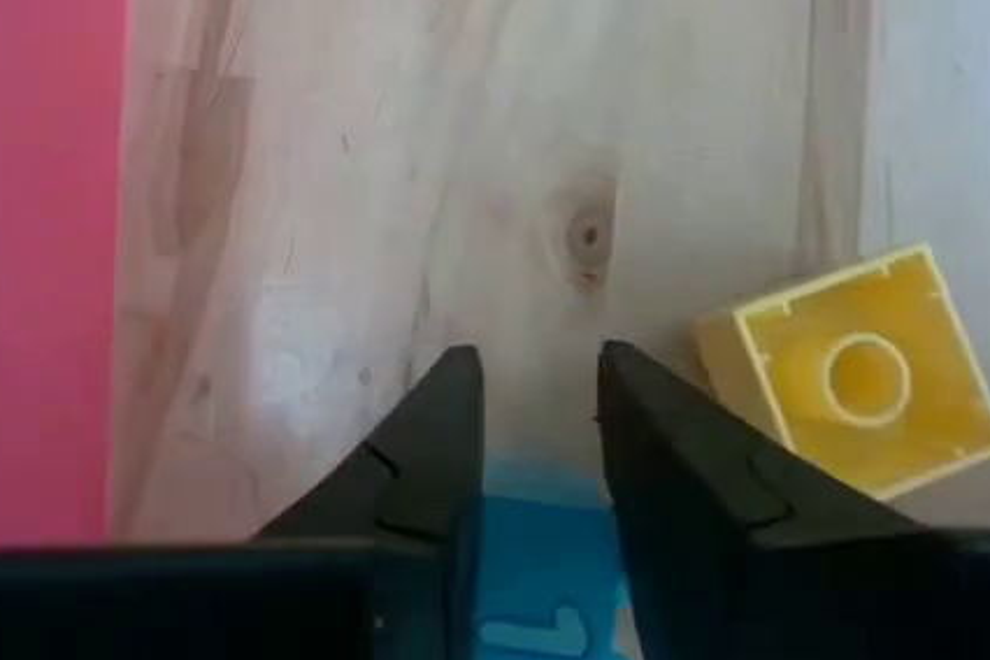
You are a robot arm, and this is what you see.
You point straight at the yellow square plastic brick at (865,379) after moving 4.5 cm to the right and 0.1 cm up.
